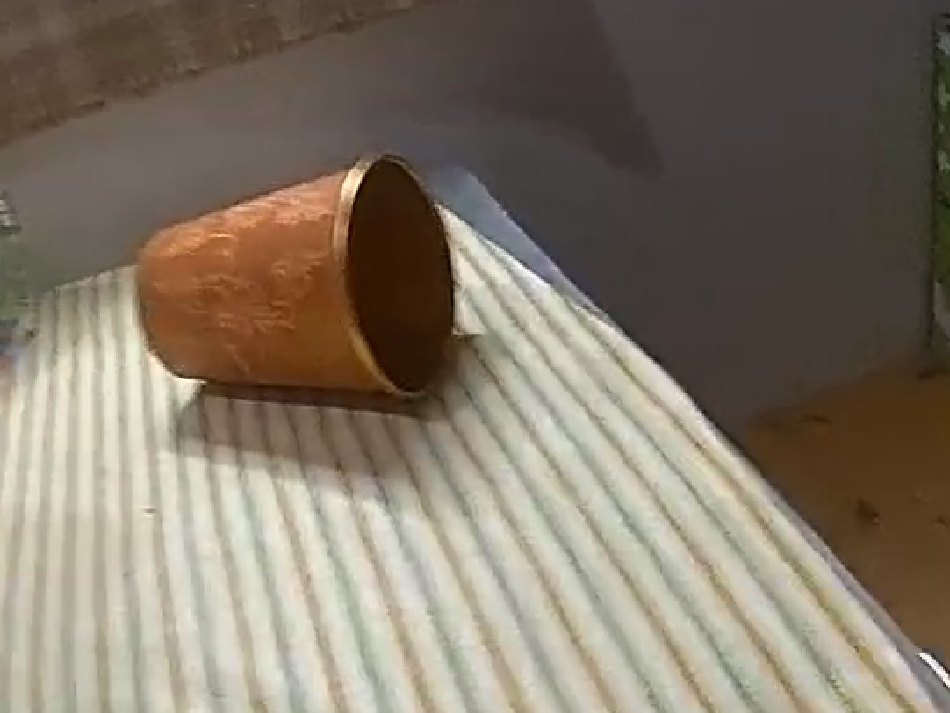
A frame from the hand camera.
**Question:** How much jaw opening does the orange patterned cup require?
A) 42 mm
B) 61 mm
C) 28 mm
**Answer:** B

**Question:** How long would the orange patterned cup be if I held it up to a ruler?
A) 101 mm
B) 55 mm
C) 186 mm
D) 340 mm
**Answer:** A

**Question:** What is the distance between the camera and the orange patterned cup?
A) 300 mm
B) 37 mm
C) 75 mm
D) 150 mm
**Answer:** A

